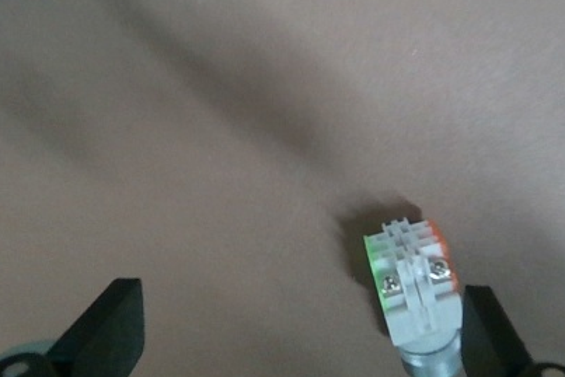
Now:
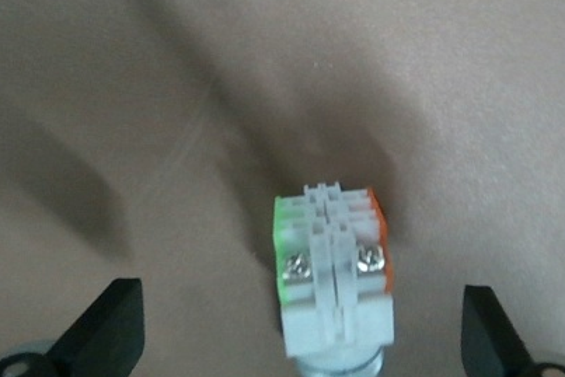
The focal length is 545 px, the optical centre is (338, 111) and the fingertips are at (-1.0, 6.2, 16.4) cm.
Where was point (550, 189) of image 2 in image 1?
[564, 193]
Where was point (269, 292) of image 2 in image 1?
[370, 303]
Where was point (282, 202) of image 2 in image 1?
[369, 239]
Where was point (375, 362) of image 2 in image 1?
[455, 341]
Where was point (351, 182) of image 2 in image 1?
[415, 216]
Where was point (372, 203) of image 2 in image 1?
[433, 230]
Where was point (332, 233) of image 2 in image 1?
[410, 257]
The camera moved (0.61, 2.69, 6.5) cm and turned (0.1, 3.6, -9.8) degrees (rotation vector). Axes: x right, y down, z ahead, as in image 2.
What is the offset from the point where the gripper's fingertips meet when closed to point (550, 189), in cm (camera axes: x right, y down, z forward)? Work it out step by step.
Match in image 1: (564, 193)
Lens distortion: small
Without the rotation = (564, 193) rotated by (-0.1, -3.6, 9.8) degrees = (508, 226)
Shift in x = 508 − 550 = -42 px
Pixels from centre = 508 − 338 = 170 px
Depth = (focal length × move right − pixels from centre × move ahead) / shift = (545 × 0.61 − 170 × 6.5) / (-42) = (332.45 − 1105) / (-42) = -772.55 / (-42) = 18.4 cm
Right of the camera = (x − centre x) × depth / focal length = (550 − 338) × 18.4 / 545 = 7.2 cm
Down from the camera = (y − centre y) × depth / focal length = (189 − 111) × 18.4 / 545 = 2.6 cm
Offset = (right, down, depth) − fingertips = (7.2, 2.6, 18.4) − (-1.0, 6.2, 16.4) = (8.2, -3.6, 2.0) cm
Between the fingers? no
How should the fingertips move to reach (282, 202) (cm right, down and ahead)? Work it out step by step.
Match in image 1: (369, 239)
Lens distortion: small
Without the rotation = (369, 239) rotated by (-0.1, -3.6, 9.8) degrees = (313, 240)
Shift in y = 240 − 202 = 38 px
Pixels from centre = 240 − 111 = 129 px
Depth = (focal length × move down − pixels from centre × move ahead) / shift = (545 × 2.69 − 129 × 6.5) / 38 = (1466.05 − 838.5) / 38 = 627.55 / 38 = 16.5 cm
Right of the camera = (x − centre x) × depth / focal length = (282 − 338) × 16.5 / 545 = -1.7 cm
Down from the camera = (y − centre y) × depth / focal length = (202 − 111) × 16.5 / 545 = 2.8 cm
Offset = (right, down, depth) − fingertips = (-1.7, 2.8, 16.5) − (-1.0, 6.2, 16.4) = (-0.7, -3.4, 0.1) cm
Between the fingers? no
